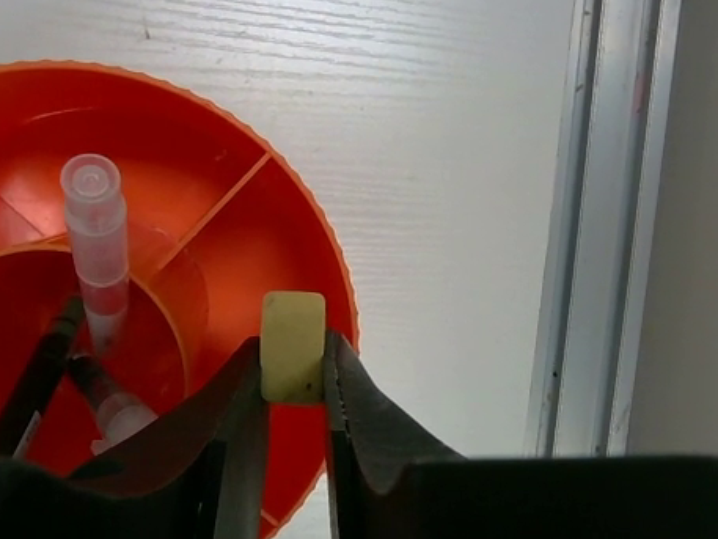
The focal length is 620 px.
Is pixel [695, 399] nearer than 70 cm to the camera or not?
Yes.
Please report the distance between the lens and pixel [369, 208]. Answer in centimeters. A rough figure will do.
About 26 cm.
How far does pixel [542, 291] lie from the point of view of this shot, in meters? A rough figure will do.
About 0.30 m.
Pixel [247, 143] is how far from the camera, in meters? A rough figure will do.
About 0.16 m.
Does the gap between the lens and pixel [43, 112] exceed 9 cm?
Yes.
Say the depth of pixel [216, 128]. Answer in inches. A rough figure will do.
About 7 in.
